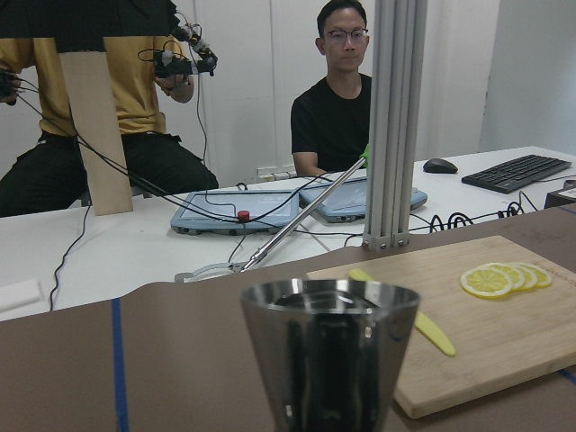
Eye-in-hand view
Checking point column 355, row 154 against point column 465, row 45, the one with less depth is point column 355, row 154.
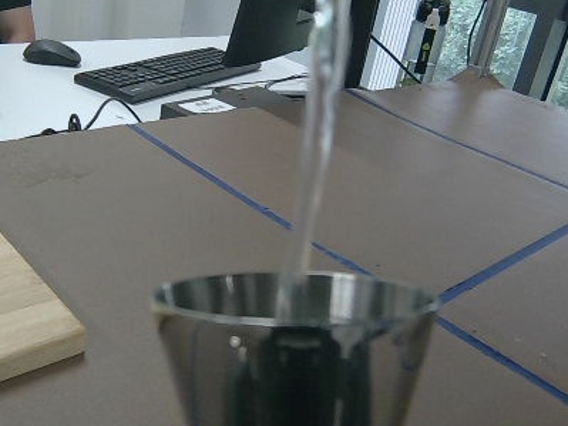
Checking point column 160, row 210 against point column 534, row 156, the one with less depth is point column 160, row 210.
